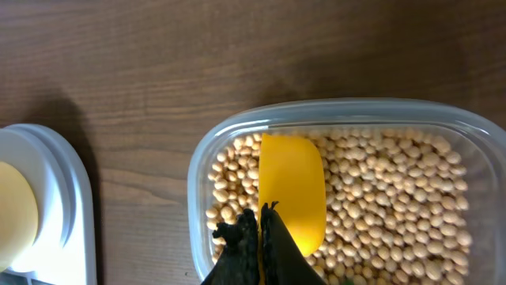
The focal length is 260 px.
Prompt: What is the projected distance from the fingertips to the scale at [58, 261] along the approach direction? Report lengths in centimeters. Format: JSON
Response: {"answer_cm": 10.8}

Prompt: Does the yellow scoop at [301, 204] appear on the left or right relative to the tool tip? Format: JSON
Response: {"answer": "right"}

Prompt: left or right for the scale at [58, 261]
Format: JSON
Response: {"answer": "left"}

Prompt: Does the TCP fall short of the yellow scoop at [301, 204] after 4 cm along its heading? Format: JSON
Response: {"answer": false}

